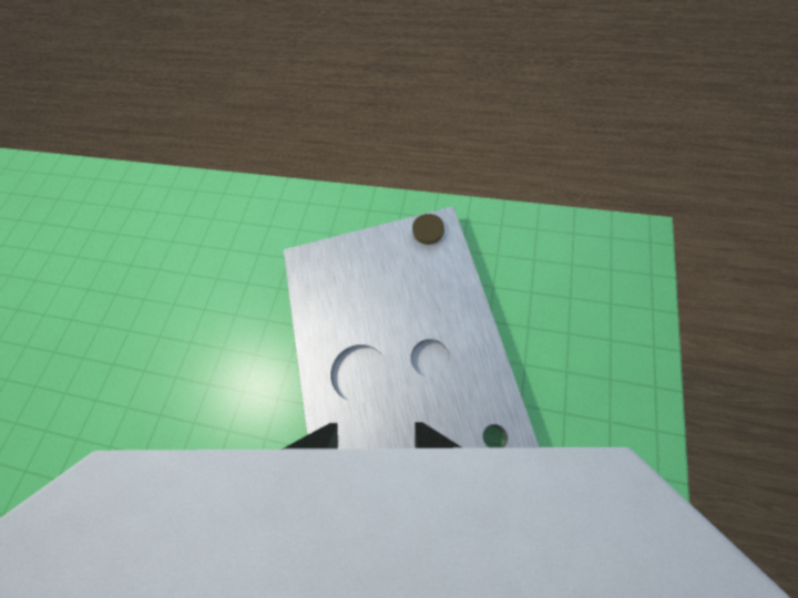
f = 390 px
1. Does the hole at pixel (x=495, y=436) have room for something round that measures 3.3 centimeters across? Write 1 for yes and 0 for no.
0
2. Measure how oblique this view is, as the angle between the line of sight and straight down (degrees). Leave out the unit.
24
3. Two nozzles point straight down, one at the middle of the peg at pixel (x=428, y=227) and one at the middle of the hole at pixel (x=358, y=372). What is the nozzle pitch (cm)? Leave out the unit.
13.6
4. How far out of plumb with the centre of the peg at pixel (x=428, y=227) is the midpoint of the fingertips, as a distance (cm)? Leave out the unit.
17.9
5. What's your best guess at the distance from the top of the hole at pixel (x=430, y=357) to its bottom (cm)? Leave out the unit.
0.8
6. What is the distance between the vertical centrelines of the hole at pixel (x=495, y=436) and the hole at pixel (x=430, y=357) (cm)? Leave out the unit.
7.2
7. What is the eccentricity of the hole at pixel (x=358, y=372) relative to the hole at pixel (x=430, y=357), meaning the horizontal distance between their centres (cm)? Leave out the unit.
5.6
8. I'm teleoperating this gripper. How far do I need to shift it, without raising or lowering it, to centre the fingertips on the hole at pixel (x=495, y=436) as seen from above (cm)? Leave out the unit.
6.4
